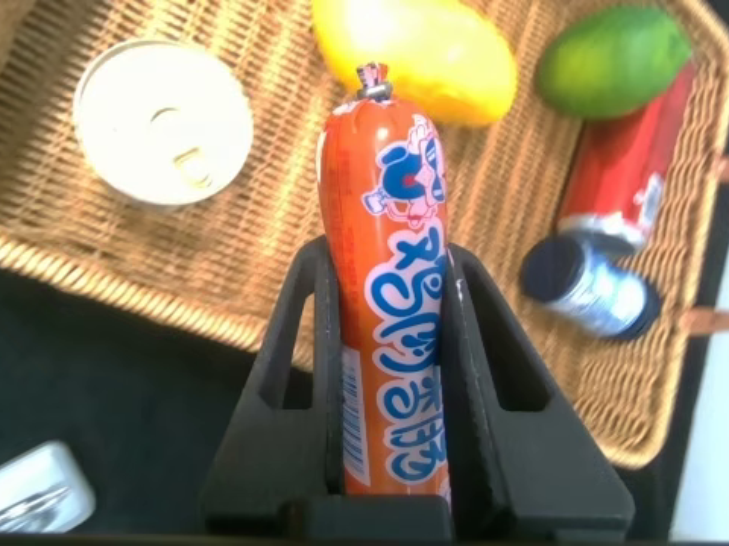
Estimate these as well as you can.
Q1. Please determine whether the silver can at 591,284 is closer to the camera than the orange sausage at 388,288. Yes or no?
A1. No.

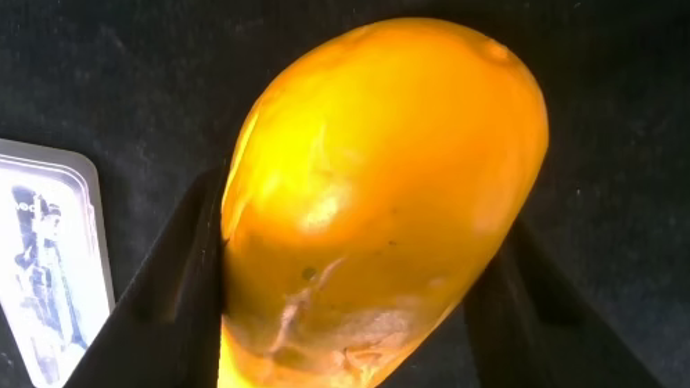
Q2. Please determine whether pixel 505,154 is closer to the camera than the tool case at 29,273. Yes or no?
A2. Yes.

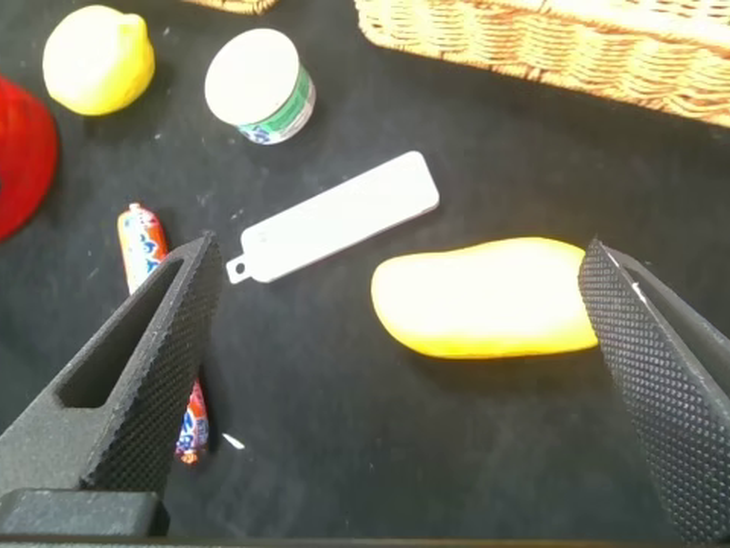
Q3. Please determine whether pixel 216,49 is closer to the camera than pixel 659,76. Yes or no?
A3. No.

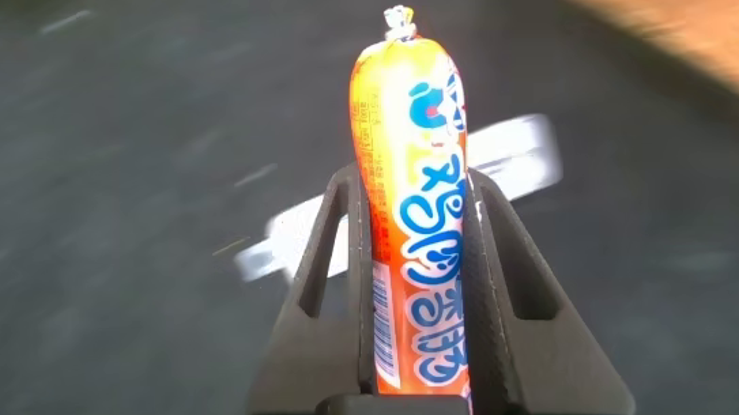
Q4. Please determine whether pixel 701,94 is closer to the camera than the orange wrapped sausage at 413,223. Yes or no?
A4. No.

